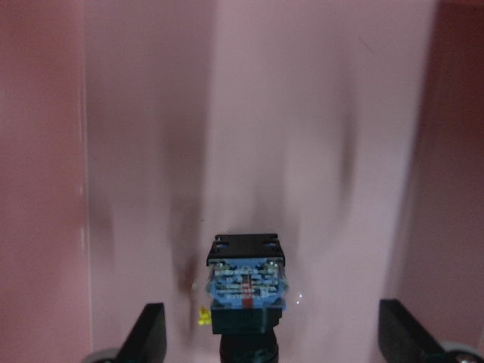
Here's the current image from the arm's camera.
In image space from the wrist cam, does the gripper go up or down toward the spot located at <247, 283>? Up in the wrist-cam view.
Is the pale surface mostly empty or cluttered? mostly empty
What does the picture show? A wrist camera view looks down at a pale pinkish surface with reddish sides, where a small black and blue object with a bit of red and yellow lies between two dark gripper fingers.
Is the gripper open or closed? The gripper is open, with its two dark fingers wide apart.
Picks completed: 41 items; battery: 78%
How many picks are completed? 41 items
